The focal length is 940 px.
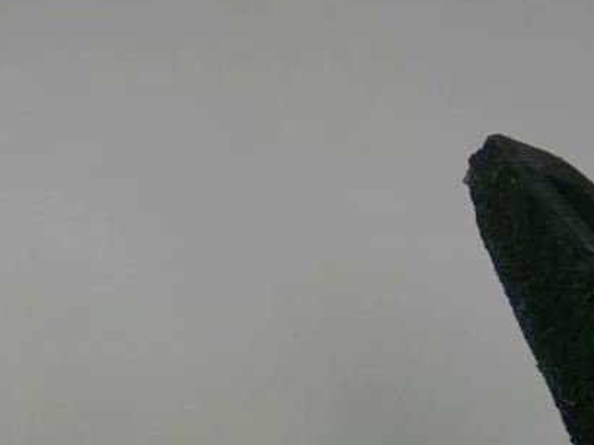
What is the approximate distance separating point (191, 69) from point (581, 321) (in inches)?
11.45

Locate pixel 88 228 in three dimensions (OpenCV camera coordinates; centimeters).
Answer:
(-6.8, 0.2, 30.5)

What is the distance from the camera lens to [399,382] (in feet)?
0.921

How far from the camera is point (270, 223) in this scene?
1.056 ft

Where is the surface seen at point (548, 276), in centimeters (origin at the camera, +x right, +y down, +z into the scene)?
(2.7, 0.6, 11.7)

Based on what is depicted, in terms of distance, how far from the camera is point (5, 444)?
241 millimetres

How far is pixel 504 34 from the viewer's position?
1.421 ft

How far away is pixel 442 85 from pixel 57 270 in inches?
7.15

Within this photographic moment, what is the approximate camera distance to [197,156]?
0.341 metres

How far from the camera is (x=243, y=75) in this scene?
38.5 centimetres

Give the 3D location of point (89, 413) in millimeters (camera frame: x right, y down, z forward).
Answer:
(-56, 52, 253)

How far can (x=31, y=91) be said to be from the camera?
35.8 centimetres

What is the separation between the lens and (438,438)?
268mm

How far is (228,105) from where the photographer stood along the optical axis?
368 millimetres
